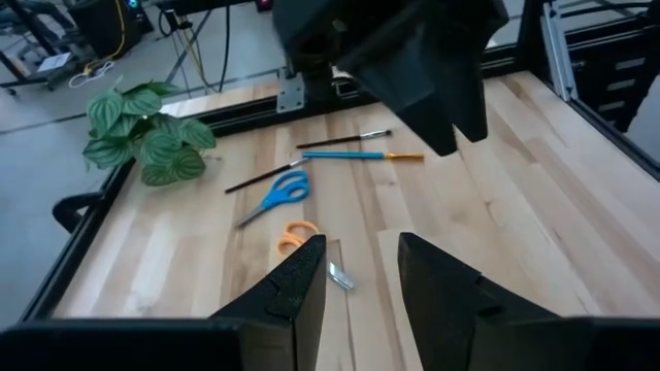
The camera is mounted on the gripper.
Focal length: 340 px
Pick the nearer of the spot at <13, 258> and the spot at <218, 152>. spot at <218, 152>
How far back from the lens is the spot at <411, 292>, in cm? 9.2
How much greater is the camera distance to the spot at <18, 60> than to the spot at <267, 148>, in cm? 293.9
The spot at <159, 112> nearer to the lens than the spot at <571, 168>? Nope
